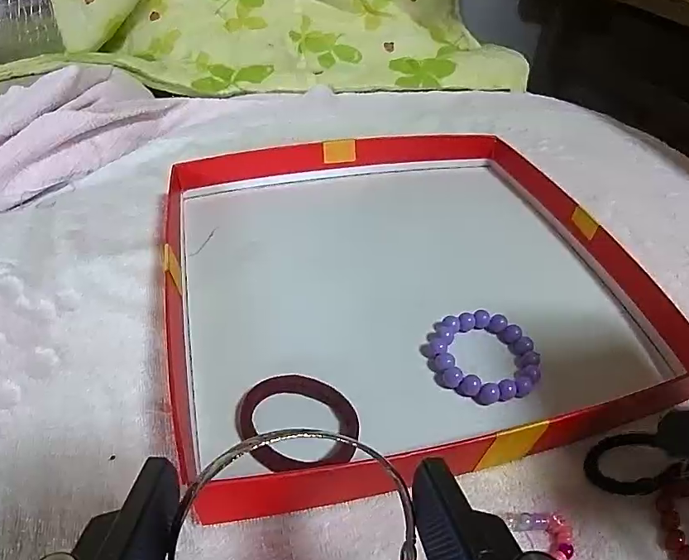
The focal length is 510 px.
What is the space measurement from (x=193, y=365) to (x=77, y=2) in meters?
0.743

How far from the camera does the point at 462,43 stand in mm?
814

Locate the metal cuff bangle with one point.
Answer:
[292, 548]

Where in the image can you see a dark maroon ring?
[300,420]

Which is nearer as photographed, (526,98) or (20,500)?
(20,500)

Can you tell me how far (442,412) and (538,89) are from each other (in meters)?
1.115

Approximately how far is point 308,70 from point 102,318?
50.7cm

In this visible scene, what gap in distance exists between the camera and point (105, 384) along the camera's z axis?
0.230 m

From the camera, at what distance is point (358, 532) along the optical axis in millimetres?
177

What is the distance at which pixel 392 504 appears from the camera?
0.186 metres

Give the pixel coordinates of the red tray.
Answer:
(452, 452)

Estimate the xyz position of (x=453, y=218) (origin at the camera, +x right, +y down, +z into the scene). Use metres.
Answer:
(0.076, -0.043, 0.348)

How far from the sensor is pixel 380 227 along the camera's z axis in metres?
0.333

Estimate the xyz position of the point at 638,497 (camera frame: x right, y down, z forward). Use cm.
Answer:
(13.6, 9.2, 18.6)

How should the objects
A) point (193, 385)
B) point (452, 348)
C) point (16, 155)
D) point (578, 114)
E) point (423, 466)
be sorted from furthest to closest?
point (578, 114) → point (16, 155) → point (452, 348) → point (193, 385) → point (423, 466)

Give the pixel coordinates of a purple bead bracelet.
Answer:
(486,358)

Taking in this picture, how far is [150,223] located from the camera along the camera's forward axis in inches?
13.64

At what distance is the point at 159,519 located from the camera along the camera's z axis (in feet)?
0.301

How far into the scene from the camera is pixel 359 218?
34.1 centimetres

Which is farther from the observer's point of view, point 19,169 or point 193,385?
point 19,169

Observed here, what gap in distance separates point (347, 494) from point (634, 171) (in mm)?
493
